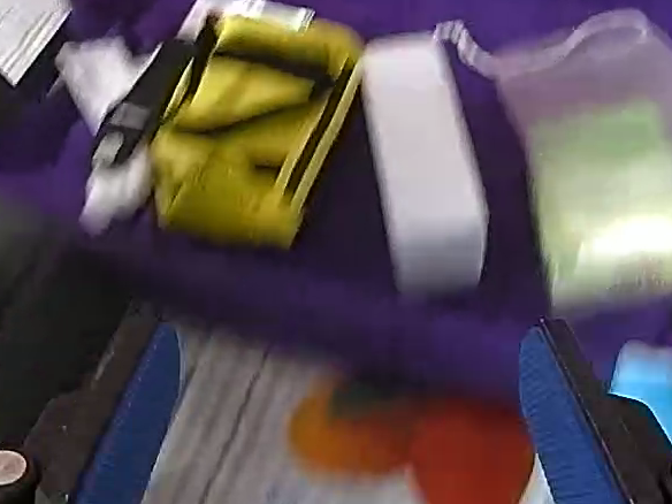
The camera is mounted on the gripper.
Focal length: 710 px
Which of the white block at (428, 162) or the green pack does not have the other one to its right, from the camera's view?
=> the green pack
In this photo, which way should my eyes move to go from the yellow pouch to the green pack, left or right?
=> right
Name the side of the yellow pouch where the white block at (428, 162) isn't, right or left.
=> left
